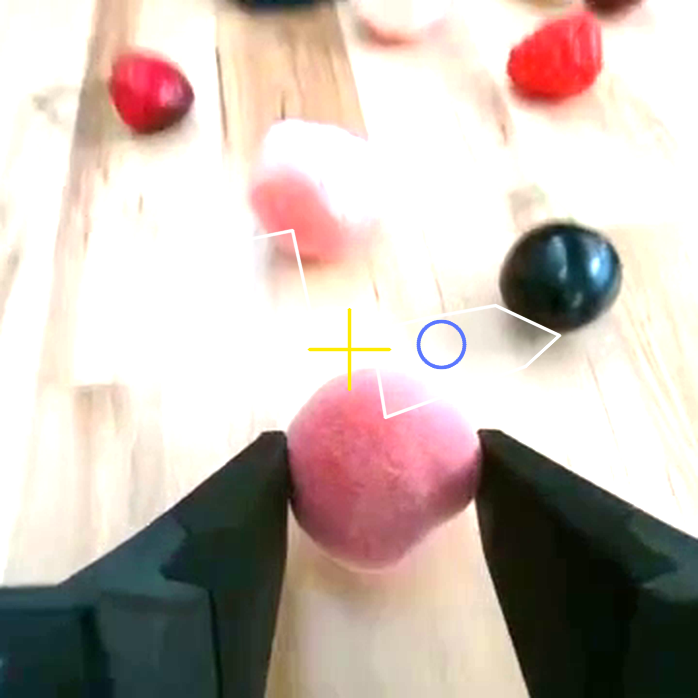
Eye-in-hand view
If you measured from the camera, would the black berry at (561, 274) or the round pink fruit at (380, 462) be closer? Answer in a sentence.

The nearer to the camera, of the black berry at (561, 274) and the round pink fruit at (380, 462), is the round pink fruit.

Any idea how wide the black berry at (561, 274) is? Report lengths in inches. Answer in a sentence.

To grasp the black berry at (561, 274), the gripper must open about 1.0 inches.

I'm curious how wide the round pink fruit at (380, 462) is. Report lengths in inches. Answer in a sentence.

The true width of the round pink fruit at (380, 462) is 1.3 inches.

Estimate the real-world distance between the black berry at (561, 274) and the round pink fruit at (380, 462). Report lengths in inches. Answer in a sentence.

The Euclidean distance from the black berry at (561, 274) to the round pink fruit at (380, 462) measures 2.4 inches.

